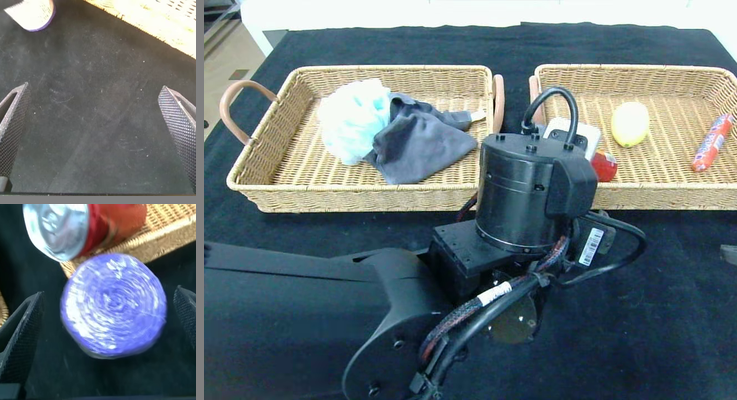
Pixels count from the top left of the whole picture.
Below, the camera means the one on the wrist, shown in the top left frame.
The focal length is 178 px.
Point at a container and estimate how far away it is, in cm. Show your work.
Pixel: (36, 13)
Endpoints: (8, 15), (54, 15)
Size in the image = 54 - 8 = 46 px
True size: about 6.6 cm
Depth = focal length * true size / size in the image = 178 * 6.6 / 46 = 25.5 cm
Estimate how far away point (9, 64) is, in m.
0.289
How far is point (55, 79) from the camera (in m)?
0.273
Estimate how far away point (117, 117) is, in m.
0.253
